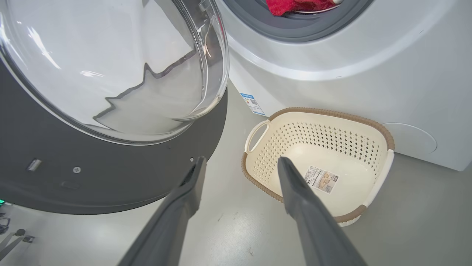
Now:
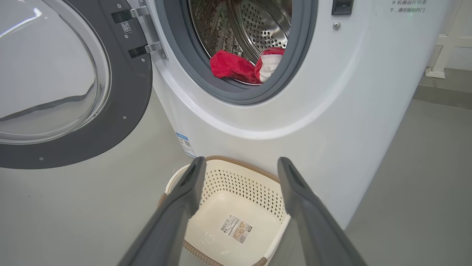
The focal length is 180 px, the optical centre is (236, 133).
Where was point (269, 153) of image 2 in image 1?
[352, 93]
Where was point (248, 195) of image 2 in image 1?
[329, 145]
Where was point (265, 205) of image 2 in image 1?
[352, 153]
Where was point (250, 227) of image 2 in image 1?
[335, 177]
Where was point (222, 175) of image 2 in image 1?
[296, 127]
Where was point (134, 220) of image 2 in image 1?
[221, 175]
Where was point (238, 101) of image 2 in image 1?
[307, 37]
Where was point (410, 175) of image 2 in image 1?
out of view
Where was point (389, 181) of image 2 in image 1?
out of view
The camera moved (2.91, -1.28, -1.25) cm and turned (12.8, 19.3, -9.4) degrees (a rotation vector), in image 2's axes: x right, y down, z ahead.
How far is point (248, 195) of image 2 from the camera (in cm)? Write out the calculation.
In image 1: (329, 145)
Lens distortion: small
Corrected for the turn = (329, 145) rotated by (-12.8, -19.3, 9.4) degrees = (258, 193)
Disparity in x = 258 − 248 = 10 px
Pixels from centre = 258 − 236 = 22 px
Depth = (focal length × move right − pixels from centre × move ahead) / disparity = (180 × 2.91 − 22 × (-1.25)) / 10 = (523.8 − (-27.5)) / 10 = 551.3 / 10 = 55.1 cm
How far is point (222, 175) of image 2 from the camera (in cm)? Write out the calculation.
In image 1: (296, 127)
Lens distortion: small
Corrected for the turn = (296, 127) rotated by (-12.8, -19.3, 9.4) degrees = (231, 172)
Disparity in x = 231 − 222 = 9 px, too small to triangulate
Depth by eye ≈ 56.4 cm
